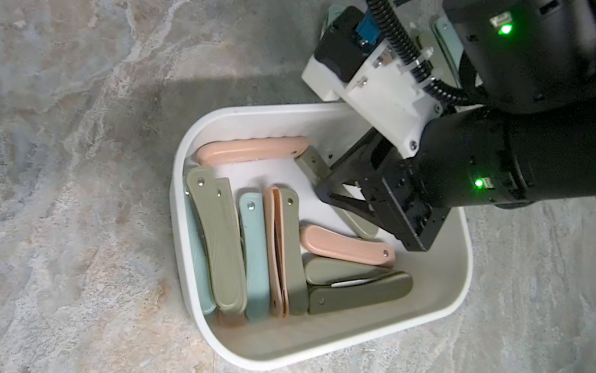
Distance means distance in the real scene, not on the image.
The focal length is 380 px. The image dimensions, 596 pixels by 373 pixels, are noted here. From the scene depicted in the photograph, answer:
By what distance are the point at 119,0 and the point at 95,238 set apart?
0.187 meters

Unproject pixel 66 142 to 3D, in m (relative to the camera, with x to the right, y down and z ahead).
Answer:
(-0.171, -0.031, 0.256)

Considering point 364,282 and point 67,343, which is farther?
point 364,282

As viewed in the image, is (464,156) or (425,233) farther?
(425,233)

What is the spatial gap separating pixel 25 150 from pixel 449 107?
295 mm

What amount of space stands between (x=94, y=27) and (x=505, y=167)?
30.0 centimetres

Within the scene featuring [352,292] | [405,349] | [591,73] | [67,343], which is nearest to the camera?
[591,73]

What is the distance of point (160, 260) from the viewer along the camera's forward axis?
276 mm

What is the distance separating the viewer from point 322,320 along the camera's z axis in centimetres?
31.0

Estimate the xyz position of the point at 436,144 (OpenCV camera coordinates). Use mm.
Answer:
(84, -24, 272)

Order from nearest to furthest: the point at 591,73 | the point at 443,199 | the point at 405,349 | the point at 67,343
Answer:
the point at 591,73, the point at 67,343, the point at 443,199, the point at 405,349

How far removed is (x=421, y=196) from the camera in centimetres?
28.8

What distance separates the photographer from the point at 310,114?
308 mm

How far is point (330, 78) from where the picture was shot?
0.899 ft

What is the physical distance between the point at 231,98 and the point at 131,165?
0.354ft

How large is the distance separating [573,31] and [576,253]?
0.432 meters

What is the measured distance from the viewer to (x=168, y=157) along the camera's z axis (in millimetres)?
296

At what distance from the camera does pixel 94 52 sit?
0.920 feet

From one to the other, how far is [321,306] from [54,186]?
229 mm

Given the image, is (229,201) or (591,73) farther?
(229,201)

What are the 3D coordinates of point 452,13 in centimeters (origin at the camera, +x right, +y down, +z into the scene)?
(7.2, -7.8, 21.2)

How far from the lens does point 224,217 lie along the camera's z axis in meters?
0.287

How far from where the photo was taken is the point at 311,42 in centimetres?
40.1
